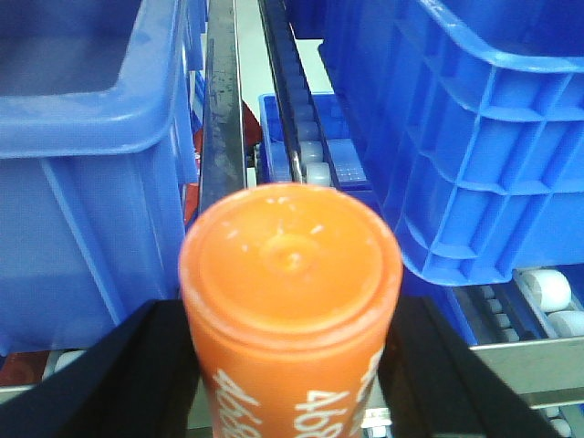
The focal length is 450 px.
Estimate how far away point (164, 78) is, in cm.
18.0
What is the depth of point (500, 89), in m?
0.219
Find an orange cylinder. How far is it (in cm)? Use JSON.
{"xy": [290, 265], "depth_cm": 8.5}
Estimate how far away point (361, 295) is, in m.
0.082
